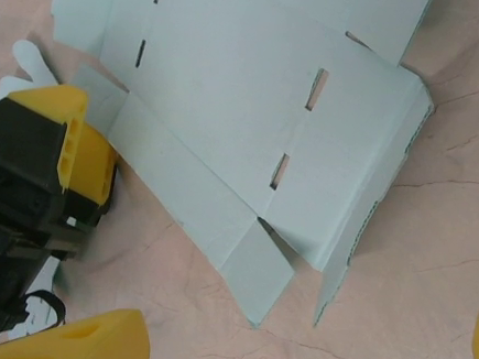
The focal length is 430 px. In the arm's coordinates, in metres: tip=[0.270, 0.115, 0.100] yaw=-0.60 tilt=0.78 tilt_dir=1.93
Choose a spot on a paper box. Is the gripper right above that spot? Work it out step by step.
Paper box: at (253, 55)
Going straight down, the gripper lands at: (460, 249)
Gap right in the image ≈ -0.107 m
Gap up in the image ≈ 0.088 m
Image right, in the arm's axes = (cos(yaw), sin(yaw)) = (cos(-0.60), sin(-0.60)) = (0.825, -0.565)
Image up, in the arm's axes = (-sin(yaw), cos(yaw)) = (0.565, 0.825)
Move = gap right × image right + gap up × image up = -0.107 × (0.825, -0.565) + 0.088 × (0.565, 0.825) = (-0.039, 0.133) m
New position = tip + move = (0.270, 0.115) + (-0.039, 0.133) = (0.231, 0.248) m
Distance to move = √((-0.039)² + 0.133²) = 0.139 m
Lined up (within 0.02 m)? 0.139 ≥ 0.02, so no
